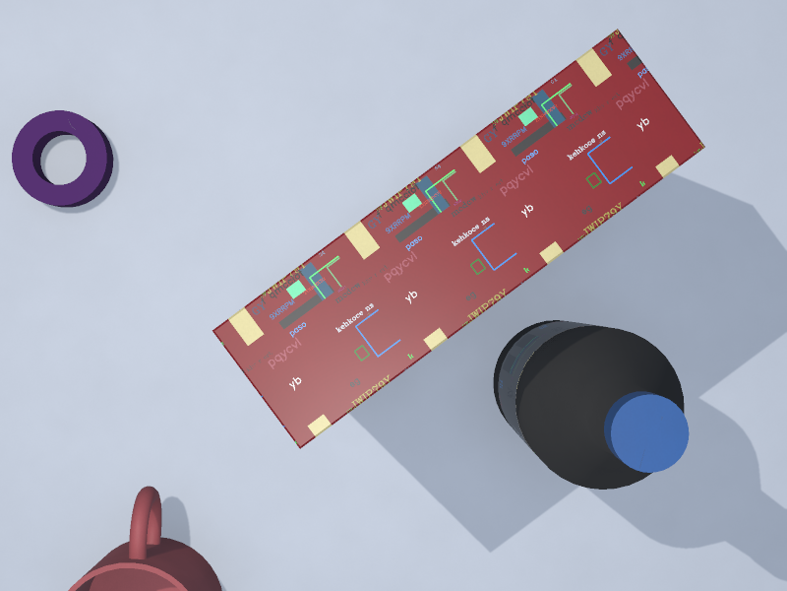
Camera distance of the box at 458,238? Reply in plain English.
The camera sees the box at 458,238 at a depth of 53.8 centimetres.
Which one is less deep in the scene, the mug at 150,558 or the bottle at 592,402? Reply in plain English.
From the camera's viewpoint, the closer of the mug at 150,558 and the bottle at 592,402 is the bottle.
Distance from camera: which is greater, point 568,146 or point 407,41? Reply in plain English.
Ranking point 568,146 and point 407,41 by depth, the farther comes out as point 407,41.
Give me the range from the camera to point 696,108. Reply in plain English.
Along the camera's viewing axis, point 696,108 is 82.0 centimetres out.
